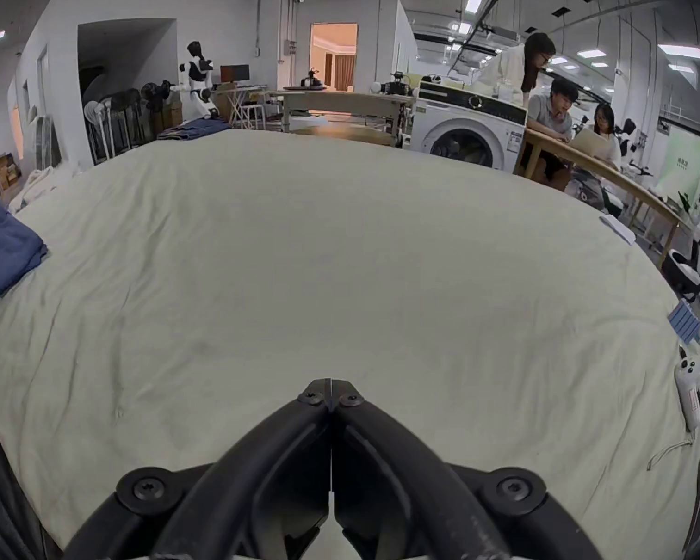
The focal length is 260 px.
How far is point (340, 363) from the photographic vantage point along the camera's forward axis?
20.6 cm

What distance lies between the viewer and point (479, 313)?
10.25 inches

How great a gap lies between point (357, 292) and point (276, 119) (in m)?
5.061

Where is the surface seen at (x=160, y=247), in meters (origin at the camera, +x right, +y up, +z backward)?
(-0.254, 0.042, -0.290)

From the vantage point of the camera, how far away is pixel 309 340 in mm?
219

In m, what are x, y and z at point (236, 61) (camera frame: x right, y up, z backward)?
(-2.350, 4.645, -3.935)

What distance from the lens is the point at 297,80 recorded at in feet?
16.441

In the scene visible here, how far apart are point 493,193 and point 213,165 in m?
0.702

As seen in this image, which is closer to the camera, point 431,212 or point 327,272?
point 327,272

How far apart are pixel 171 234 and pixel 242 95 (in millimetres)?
4940

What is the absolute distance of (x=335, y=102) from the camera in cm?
127.4

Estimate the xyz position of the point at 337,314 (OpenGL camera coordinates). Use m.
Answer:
(-0.011, -0.032, -0.244)

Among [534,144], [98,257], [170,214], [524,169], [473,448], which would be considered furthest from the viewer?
[524,169]

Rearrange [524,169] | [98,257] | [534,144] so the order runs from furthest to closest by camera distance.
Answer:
[524,169]
[534,144]
[98,257]

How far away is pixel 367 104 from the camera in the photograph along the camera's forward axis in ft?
4.101

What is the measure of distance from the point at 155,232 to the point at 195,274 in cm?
14.0

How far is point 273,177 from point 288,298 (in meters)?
0.346

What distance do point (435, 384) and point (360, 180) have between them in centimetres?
43.6

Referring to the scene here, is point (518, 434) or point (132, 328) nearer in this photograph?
point (518, 434)

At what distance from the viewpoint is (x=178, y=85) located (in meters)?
2.410

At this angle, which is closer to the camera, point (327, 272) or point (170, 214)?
point (327, 272)

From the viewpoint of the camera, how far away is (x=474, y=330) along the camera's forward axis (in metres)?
0.243

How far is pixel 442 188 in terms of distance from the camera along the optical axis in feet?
1.778
